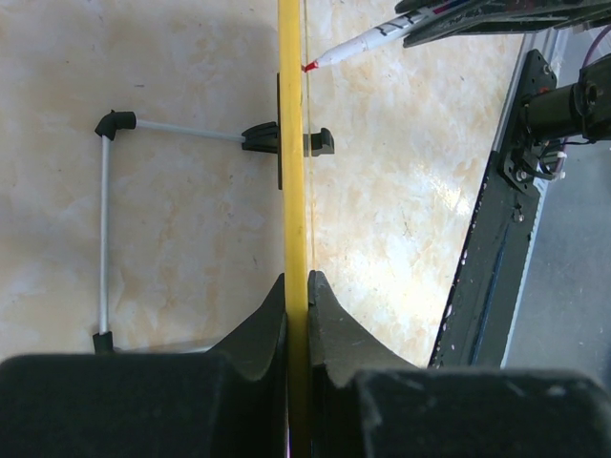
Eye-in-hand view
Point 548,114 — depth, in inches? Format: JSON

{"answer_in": 19.9}

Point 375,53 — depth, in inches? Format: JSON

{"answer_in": 15.5}

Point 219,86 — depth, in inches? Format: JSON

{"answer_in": 11.7}

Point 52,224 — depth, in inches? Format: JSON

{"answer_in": 9.3}

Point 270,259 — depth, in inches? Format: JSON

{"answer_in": 12.6}

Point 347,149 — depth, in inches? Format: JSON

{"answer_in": 14.5}

